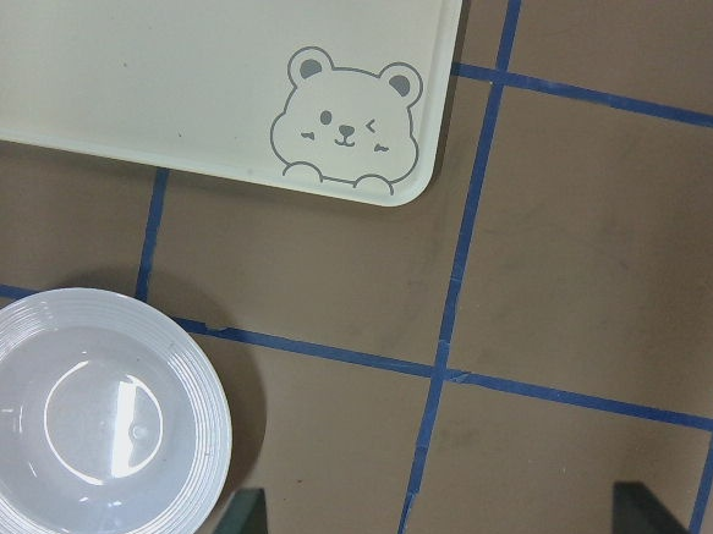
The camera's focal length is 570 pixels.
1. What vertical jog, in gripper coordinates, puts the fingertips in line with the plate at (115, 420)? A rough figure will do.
Down by 3 in
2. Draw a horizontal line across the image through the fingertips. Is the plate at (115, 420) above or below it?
Above
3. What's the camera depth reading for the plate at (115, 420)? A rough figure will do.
Approx. 18 in
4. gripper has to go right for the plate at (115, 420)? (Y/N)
N
